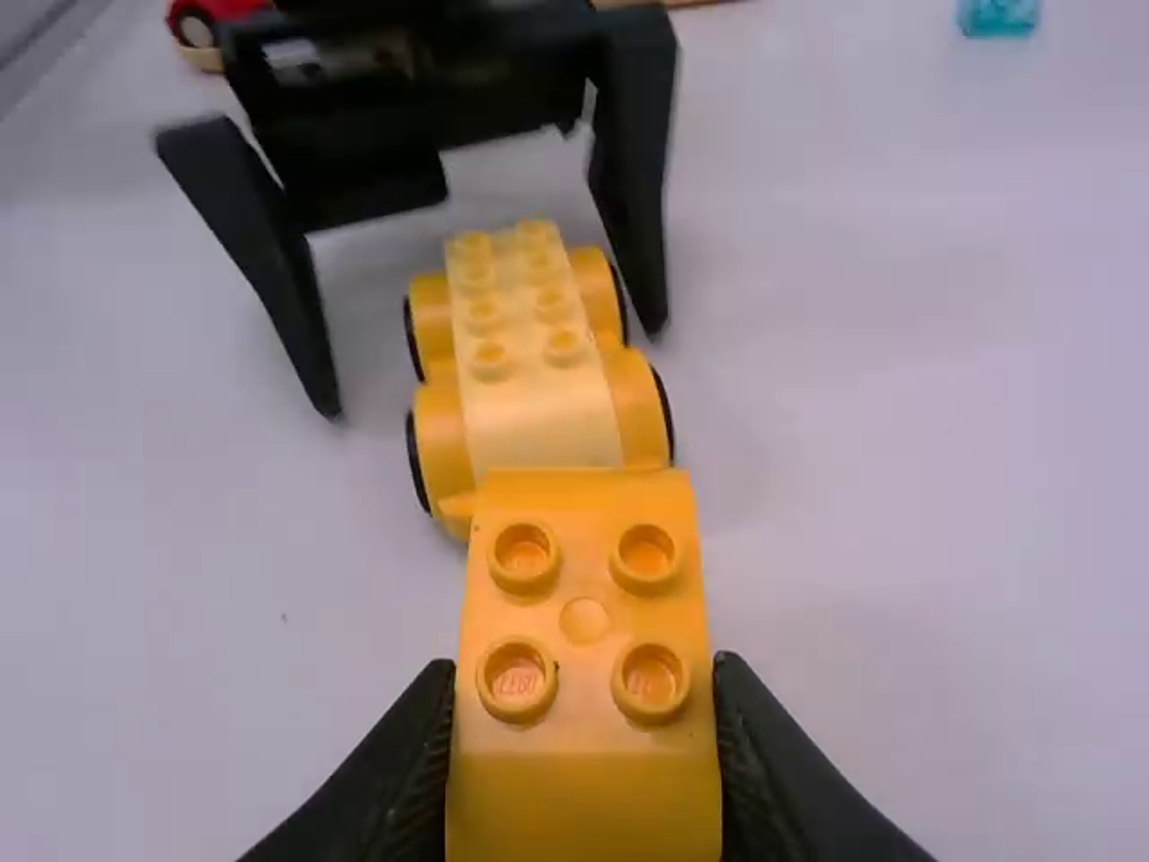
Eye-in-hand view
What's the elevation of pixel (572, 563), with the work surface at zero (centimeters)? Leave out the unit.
6.0
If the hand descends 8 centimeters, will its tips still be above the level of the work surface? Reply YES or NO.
NO
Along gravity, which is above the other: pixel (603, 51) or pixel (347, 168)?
pixel (603, 51)
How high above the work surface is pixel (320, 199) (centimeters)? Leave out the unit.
3.7
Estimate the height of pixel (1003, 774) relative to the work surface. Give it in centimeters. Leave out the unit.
0.0
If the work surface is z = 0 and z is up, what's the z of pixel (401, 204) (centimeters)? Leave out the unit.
2.9
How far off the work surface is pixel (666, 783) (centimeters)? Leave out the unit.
5.5
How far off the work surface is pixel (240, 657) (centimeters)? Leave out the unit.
0.0
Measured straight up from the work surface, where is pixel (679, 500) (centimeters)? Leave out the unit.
6.1
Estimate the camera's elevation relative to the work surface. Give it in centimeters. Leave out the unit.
14.0
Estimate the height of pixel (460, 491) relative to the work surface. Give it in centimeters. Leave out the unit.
2.4
